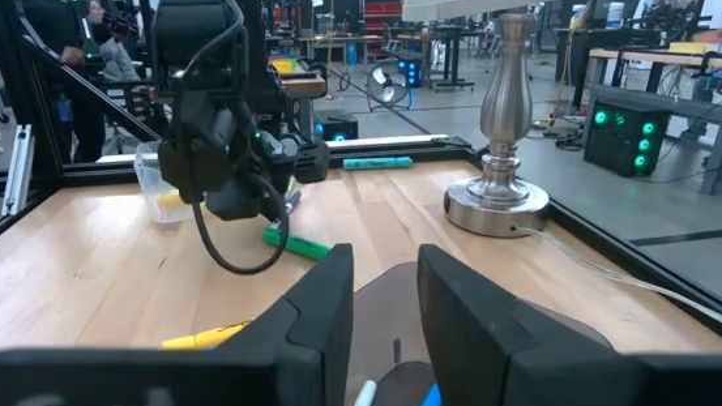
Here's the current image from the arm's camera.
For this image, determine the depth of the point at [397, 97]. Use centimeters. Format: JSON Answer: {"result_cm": 456}
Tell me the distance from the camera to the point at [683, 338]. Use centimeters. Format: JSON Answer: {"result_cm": 35}
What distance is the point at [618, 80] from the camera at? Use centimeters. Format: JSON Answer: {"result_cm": 351}
